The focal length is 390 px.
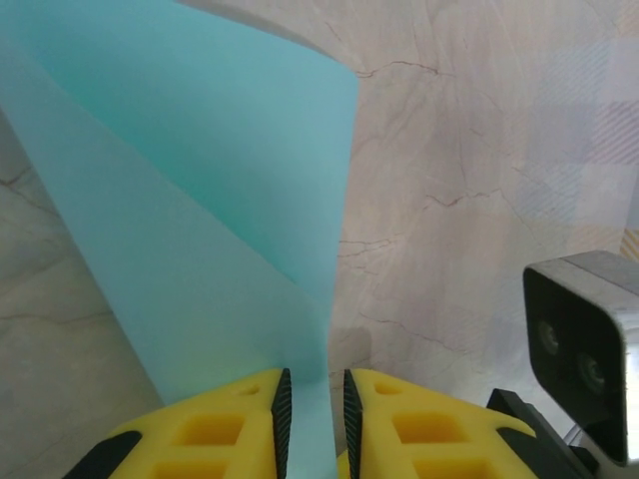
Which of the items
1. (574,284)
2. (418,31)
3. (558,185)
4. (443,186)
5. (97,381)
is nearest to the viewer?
(97,381)

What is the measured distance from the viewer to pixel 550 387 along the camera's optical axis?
11.8 cm

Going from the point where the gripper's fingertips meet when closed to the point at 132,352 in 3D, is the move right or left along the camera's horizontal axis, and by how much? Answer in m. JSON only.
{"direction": "left", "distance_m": 0.039}

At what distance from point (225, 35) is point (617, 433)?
12.6 centimetres

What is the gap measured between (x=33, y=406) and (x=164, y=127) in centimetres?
5.7

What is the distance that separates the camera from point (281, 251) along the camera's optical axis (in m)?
0.100

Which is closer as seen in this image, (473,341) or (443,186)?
(443,186)

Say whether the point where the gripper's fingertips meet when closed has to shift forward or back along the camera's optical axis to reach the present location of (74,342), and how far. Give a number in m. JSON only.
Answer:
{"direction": "back", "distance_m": 0.020}

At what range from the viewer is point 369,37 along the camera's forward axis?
11.3 cm

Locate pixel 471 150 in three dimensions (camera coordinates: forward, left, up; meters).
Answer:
(0.168, -0.068, 0.039)

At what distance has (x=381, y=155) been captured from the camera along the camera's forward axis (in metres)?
0.126

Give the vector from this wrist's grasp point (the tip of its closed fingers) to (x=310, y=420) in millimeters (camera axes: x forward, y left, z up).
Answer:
(18, 2, -16)

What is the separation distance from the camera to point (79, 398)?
0.076 metres

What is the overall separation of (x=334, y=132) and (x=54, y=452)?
0.096 metres

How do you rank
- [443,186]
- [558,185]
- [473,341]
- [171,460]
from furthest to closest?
[558,185]
[473,341]
[443,186]
[171,460]

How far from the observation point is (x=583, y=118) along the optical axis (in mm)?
274

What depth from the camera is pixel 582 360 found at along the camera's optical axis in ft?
0.323

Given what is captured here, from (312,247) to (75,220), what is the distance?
58 millimetres

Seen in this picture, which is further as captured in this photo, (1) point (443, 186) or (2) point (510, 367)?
(2) point (510, 367)

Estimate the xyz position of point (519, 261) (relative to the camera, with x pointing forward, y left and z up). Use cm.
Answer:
(23.5, -12.4, -1.3)

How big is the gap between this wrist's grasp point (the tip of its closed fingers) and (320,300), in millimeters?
28

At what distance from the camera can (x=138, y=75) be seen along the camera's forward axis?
71mm

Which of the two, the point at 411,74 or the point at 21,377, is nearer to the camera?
the point at 21,377

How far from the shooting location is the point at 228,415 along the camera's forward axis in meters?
0.069

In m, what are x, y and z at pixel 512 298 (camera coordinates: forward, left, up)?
(0.238, -0.122, -0.036)
